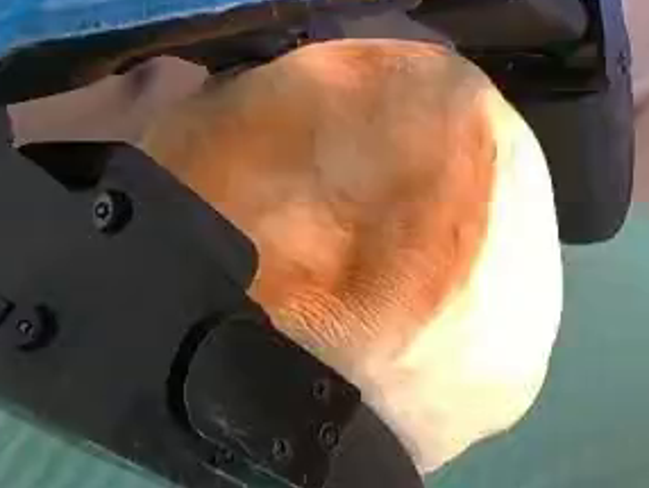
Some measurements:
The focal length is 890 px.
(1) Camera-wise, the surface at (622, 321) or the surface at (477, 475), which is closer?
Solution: the surface at (477, 475)
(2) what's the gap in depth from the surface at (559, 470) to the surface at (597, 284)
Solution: around 8.8 cm
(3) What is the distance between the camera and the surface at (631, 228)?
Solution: around 45.1 cm
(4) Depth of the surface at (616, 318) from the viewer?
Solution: around 39.4 cm
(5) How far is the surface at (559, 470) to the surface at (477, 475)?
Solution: around 3.1 cm
